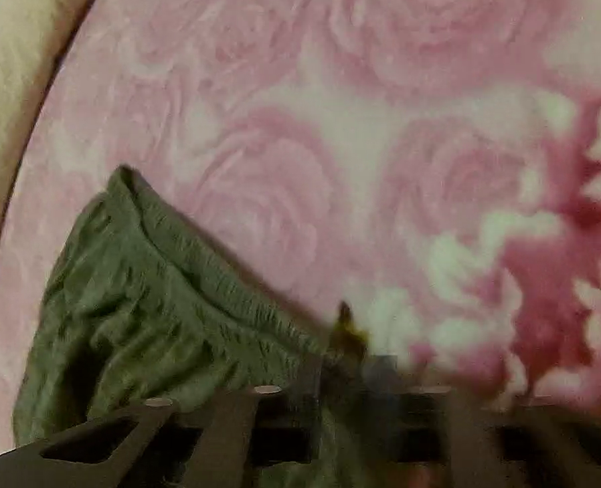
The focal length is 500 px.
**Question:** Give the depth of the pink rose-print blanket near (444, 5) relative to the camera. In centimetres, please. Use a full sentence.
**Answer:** The pink rose-print blanket near (444, 5) lies at roughly 19.2 cm from the camera.

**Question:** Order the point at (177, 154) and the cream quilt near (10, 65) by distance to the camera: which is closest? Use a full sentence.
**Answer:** From the camera's viewpoint, the closer of the point at (177, 154) and the cream quilt near (10, 65) is the point at (177, 154).

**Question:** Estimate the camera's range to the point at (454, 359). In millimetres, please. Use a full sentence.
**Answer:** Measured from the camera, the point at (454, 359) is 164 mm away.

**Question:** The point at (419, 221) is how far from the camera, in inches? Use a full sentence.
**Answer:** The z-distance from the camera to the point at (419, 221) is 7.2 in.

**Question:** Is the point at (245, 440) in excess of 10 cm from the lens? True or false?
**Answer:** false

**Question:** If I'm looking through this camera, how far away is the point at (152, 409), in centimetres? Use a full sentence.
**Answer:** The range from the camera to the point at (152, 409) is 8.9 cm.

